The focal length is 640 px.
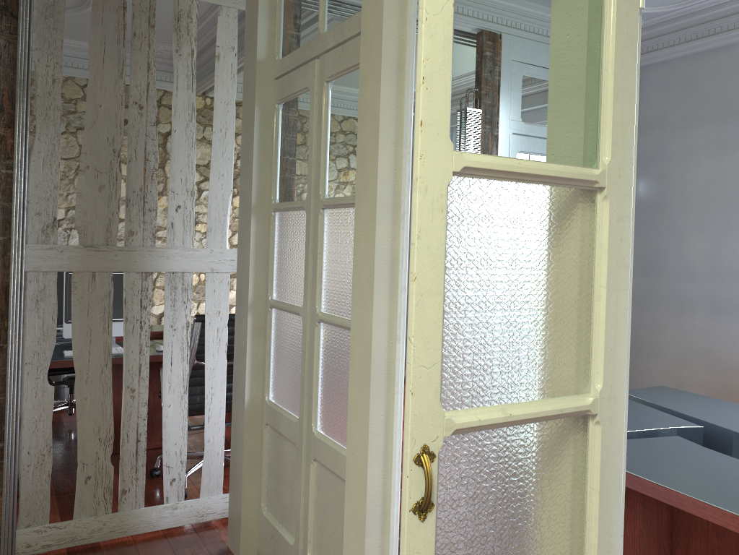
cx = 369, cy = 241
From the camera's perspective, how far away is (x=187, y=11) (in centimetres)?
313

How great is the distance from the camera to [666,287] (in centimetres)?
439

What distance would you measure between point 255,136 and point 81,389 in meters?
1.40

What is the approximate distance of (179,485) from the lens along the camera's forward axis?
124 inches

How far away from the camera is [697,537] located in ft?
8.49

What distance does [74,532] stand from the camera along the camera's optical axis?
2.91 metres

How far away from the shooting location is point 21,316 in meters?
2.79

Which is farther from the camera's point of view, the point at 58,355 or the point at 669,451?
the point at 58,355

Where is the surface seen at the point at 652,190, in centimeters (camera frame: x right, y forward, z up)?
(200, 450, 36)

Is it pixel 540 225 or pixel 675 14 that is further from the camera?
pixel 675 14

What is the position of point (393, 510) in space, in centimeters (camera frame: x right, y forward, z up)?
(7, 195, -82)

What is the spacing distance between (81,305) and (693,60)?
4.02m

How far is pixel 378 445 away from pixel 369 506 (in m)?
0.18

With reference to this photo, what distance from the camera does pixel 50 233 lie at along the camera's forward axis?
9.35 ft

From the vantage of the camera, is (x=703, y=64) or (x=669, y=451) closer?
(x=669, y=451)

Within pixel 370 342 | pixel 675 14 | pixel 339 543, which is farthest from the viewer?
pixel 675 14

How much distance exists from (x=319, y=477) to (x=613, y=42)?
1.86 meters

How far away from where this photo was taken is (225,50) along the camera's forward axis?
10.6 ft

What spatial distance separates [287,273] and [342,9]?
1088mm

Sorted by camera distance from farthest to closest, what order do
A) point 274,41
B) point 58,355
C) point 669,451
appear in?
point 58,355 → point 274,41 → point 669,451

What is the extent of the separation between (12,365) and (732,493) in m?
2.85

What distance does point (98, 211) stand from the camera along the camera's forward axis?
116 inches

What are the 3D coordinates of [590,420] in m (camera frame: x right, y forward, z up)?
(0.43, 1.23, -0.34)
